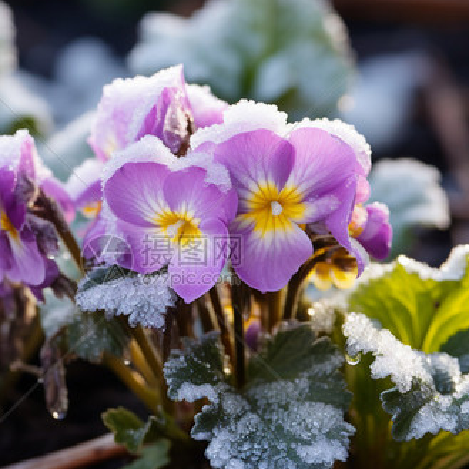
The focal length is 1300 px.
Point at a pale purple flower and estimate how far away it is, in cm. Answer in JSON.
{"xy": [287, 198], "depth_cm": 32.5}
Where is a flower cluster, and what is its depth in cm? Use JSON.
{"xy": [221, 187], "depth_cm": 31.3}
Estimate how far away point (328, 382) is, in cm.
34.1
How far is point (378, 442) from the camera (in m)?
0.37
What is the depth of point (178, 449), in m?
0.38
